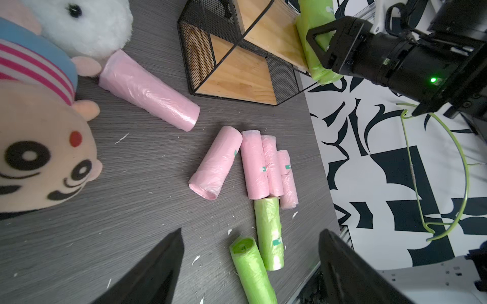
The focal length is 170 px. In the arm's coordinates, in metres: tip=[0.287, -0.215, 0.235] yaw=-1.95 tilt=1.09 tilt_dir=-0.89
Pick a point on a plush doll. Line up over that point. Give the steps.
Plush doll: pixel (49, 163)
Where the gripper would land: (143, 232)
Gap right in the image ≈ -0.102 m
Gap up in the image ≈ 0.052 m
Image right, in the arm's axes = (cos(yaw), sin(yaw)) = (cos(-1.95), sin(-1.95)) = (-0.370, -0.929)
Image up, in the arm's axes = (-sin(yaw), cos(yaw)) = (0.929, -0.370)
Move = gap right · image right + gap up · image up = -0.102 · (-0.370, -0.929) + 0.052 · (0.929, -0.370) = (0.086, 0.076) m
Goal = tip + move = (0.287, -0.215) + (0.086, 0.076) = (0.373, -0.139) m
Distance to move = √(0.086² + 0.076²) = 0.115 m
Lined up before moving (within 0.02 m)? 0.115 ≥ 0.02, so no
